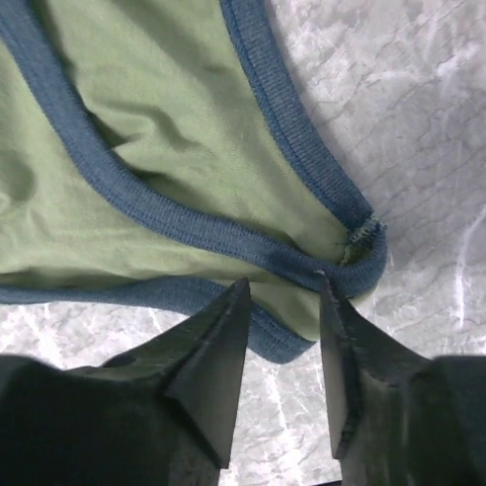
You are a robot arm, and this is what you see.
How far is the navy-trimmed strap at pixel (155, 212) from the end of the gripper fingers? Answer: 0.057 metres.
